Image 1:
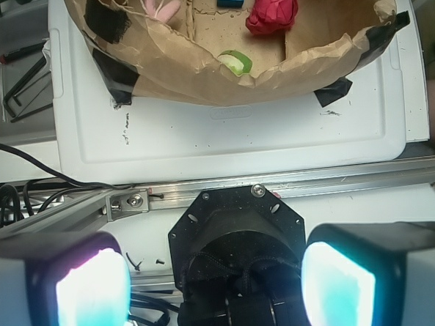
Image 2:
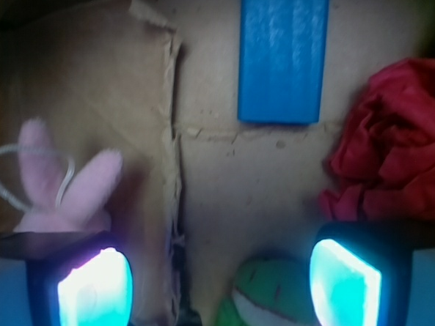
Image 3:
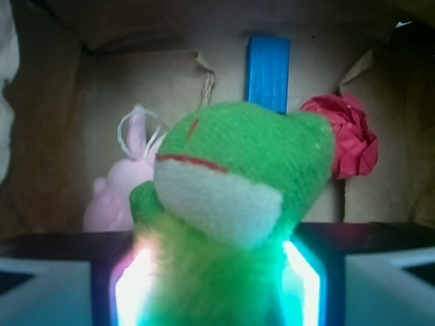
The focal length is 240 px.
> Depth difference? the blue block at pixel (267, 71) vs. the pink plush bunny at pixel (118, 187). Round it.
Taking the pink plush bunny at pixel (118, 187) as the reference, the blue block at pixel (267, 71) is farther away by 3 centimetres.
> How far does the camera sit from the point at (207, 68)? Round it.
Relative to the camera, the point at (207, 68) sits at a depth of 18 centimetres.
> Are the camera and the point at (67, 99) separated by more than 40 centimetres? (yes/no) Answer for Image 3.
No.
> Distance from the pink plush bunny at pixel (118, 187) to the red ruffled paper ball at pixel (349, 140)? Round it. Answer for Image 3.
The red ruffled paper ball at pixel (349, 140) and the pink plush bunny at pixel (118, 187) are 15 centimetres apart.
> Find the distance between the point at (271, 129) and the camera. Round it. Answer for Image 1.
The picture puts the point at (271, 129) at a depth of 28 centimetres.
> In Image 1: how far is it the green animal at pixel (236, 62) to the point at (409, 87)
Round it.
The distance of the green animal at pixel (236, 62) from the point at (409, 87) is about 22 centimetres.
